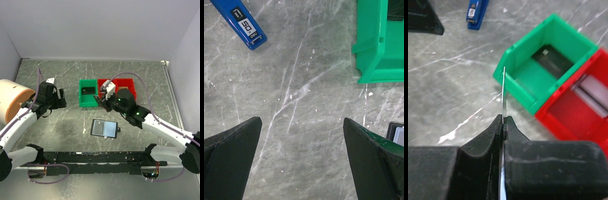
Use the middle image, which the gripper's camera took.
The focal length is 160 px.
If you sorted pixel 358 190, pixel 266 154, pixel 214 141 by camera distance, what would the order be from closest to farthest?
1. pixel 214 141
2. pixel 358 190
3. pixel 266 154

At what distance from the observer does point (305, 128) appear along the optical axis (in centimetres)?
28.1

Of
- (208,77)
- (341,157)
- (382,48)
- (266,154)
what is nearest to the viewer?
(382,48)

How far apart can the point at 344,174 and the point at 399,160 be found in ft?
0.885

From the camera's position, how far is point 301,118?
0.911 ft

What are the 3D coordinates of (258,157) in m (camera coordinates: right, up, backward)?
(-0.075, -0.096, -0.273)

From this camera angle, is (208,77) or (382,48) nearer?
(382,48)

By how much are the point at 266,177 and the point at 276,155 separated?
0.138 ft

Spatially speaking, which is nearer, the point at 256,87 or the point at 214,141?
the point at 214,141

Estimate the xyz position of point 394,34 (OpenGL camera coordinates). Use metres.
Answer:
(0.163, 0.117, -0.287)

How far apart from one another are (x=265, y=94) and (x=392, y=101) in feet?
0.767

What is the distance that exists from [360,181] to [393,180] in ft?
0.145

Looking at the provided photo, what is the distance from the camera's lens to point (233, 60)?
0.815 feet

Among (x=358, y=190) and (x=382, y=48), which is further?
(x=382, y=48)

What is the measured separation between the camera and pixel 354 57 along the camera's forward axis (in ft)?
0.922

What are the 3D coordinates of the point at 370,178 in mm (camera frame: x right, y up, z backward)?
(39, -47, -94)

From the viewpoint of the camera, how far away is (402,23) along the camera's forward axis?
0.940ft

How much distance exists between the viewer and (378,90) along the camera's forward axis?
0.297 m

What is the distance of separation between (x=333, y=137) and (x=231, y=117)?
0.575 ft

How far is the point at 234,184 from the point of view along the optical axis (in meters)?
0.106

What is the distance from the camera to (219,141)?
8.9 centimetres

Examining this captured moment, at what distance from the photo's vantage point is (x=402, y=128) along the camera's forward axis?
12.06 inches
